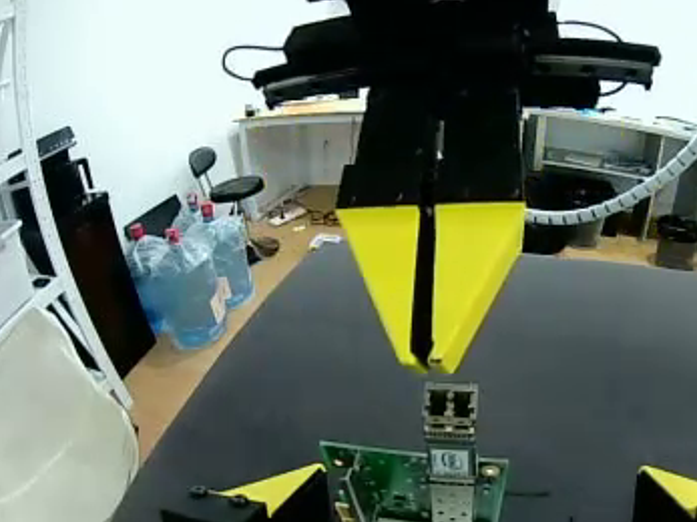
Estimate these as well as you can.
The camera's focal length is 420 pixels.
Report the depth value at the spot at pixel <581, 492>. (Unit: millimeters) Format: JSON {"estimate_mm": 228}
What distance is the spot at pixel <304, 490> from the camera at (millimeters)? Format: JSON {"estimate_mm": 91}
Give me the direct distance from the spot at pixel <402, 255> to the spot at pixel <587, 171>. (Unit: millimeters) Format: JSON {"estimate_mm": 2513}
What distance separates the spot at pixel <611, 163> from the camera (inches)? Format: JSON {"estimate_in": 83.2}
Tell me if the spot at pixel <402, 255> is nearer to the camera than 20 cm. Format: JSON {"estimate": true}
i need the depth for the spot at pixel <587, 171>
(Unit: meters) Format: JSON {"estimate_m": 2.153}
